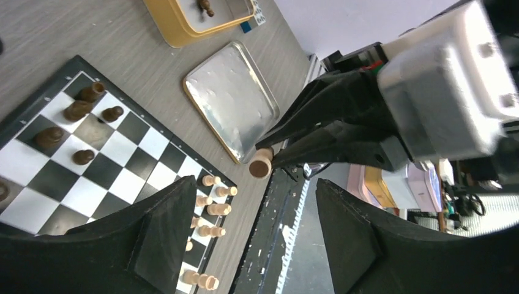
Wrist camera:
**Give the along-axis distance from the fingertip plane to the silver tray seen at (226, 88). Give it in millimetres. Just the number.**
309

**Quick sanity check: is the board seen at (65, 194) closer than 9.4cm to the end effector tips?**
no

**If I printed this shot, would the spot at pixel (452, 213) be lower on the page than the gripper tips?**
yes

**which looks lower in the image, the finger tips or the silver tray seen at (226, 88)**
the finger tips

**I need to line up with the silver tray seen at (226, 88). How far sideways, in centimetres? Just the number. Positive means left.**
5.6

